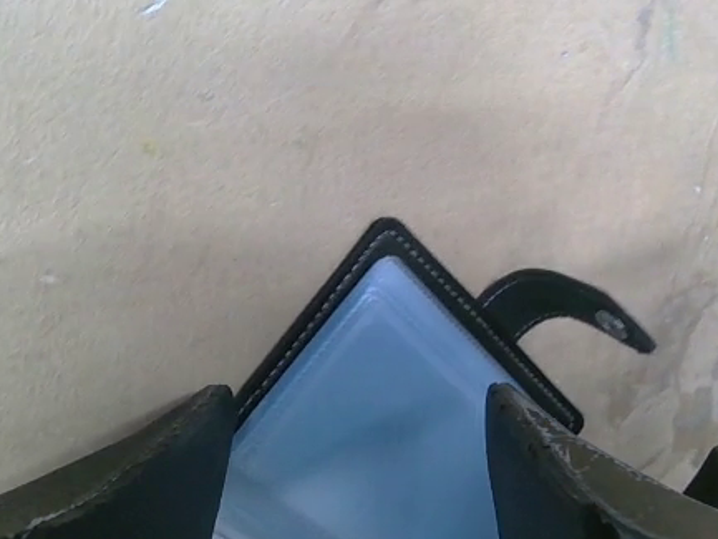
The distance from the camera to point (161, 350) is 15 cm.
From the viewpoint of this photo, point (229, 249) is 15 cm away.
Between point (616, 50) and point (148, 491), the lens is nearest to point (148, 491).
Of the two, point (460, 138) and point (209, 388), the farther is point (460, 138).
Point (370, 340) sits 16 cm from the camera.
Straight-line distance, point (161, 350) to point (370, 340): 5 cm.
